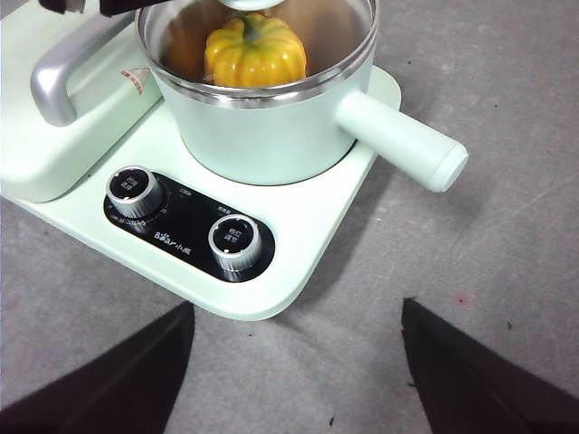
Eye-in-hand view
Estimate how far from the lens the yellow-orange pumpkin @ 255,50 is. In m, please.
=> 0.308 metres.
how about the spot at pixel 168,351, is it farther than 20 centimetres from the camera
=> nope
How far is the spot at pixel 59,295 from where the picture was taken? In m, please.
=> About 0.324 metres from the camera.
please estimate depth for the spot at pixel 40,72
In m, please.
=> Maybe 0.274 metres.
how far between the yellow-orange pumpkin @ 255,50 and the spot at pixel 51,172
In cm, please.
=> roughly 17.1 centimetres
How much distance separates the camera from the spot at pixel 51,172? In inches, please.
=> The spot at pixel 51,172 sits about 11.3 inches away.
